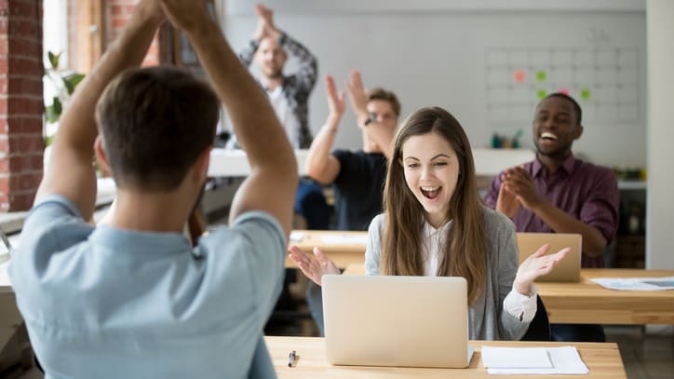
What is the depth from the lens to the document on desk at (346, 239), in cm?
405.1
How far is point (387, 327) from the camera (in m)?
1.877
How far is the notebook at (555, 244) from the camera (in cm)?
298.0
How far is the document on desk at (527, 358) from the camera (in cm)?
197.8
